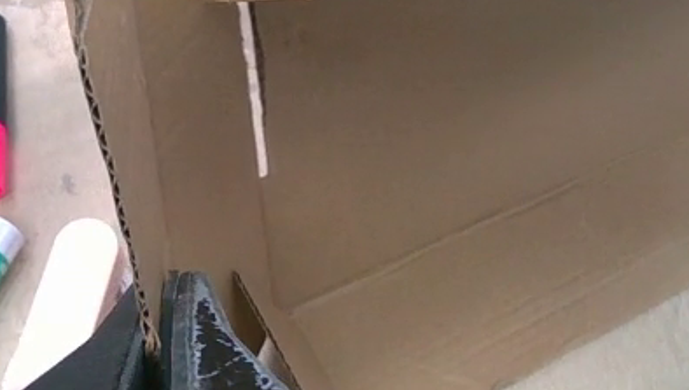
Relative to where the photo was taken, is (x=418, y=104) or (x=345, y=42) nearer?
(x=345, y=42)

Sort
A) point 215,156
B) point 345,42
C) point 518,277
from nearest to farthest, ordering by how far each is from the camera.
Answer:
point 215,156
point 345,42
point 518,277

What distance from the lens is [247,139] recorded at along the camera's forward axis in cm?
21.2

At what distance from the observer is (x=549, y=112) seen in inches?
11.72

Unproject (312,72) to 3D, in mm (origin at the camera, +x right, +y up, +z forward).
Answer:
(-10, 36, 222)

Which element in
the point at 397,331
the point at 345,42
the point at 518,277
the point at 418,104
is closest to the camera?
the point at 345,42

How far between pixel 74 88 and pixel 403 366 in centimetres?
18.7

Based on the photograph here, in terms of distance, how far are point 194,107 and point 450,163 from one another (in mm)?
129

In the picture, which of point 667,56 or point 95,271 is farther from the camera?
point 667,56

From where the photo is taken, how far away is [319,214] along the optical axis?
0.845ft

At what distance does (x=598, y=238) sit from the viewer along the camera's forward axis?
322mm

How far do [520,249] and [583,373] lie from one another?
5.0cm

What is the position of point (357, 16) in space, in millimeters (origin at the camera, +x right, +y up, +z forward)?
(3, 52, 220)

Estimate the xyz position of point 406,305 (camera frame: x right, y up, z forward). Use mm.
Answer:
(21, -40, 288)

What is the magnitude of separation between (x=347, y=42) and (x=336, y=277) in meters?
0.09

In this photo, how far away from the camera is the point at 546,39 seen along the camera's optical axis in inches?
10.78

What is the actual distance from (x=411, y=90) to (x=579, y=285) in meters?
0.11

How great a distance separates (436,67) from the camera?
0.25m

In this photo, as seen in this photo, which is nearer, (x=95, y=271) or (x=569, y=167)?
(x=95, y=271)

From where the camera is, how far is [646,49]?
0.31 meters

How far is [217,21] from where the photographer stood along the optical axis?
17.3 cm

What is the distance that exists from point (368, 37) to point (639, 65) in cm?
13.6

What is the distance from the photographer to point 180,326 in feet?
0.37
